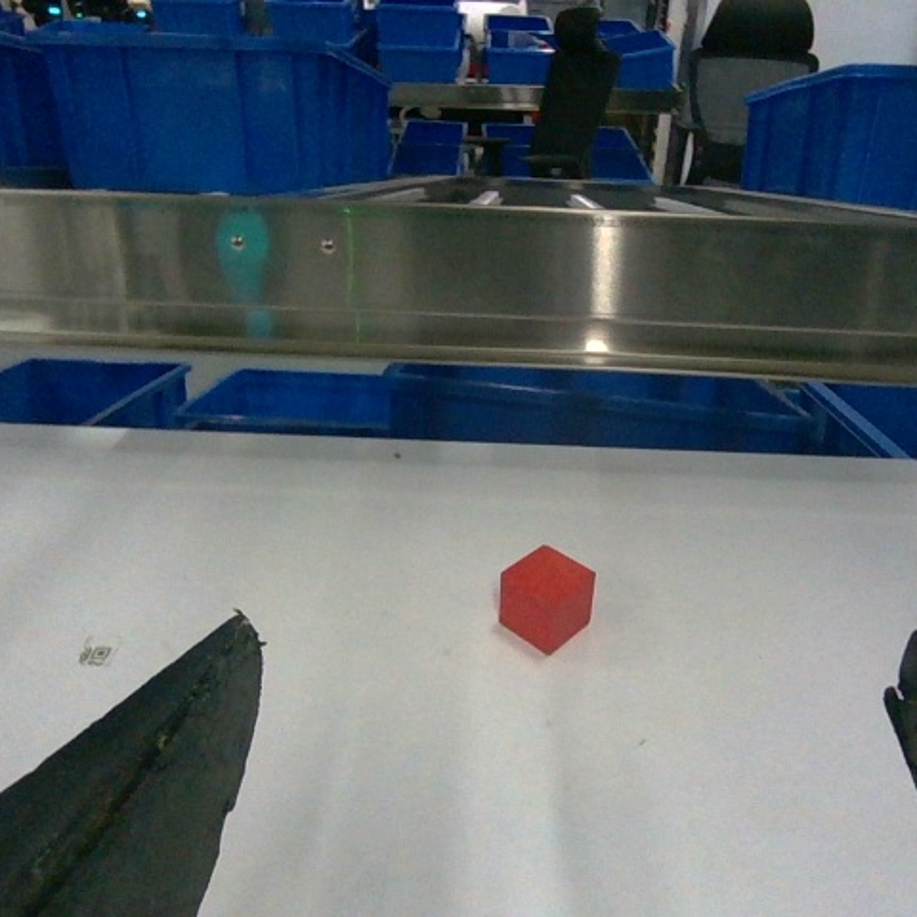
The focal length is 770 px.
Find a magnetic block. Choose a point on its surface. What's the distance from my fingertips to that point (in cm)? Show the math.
Where the fingertips would meet: pixel (579, 650), depth: about 10.1 cm
Magnetic block: pixel (547, 597), depth: about 38.1 cm
Forward = object depth - fingertip depth = 38.1 - 10.1 = 28.0 cm
Right of the fingertips: about 0.9 cm
Down from the fingertips: about 3.7 cm
Distance = sqrt(forward^2 + right^2 + down^2) = sqrt(28.0^2 + 0.9^2 + 3.7^2) = 28.3 cm
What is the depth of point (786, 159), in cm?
107.5
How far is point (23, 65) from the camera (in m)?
0.930
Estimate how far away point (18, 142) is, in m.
0.937
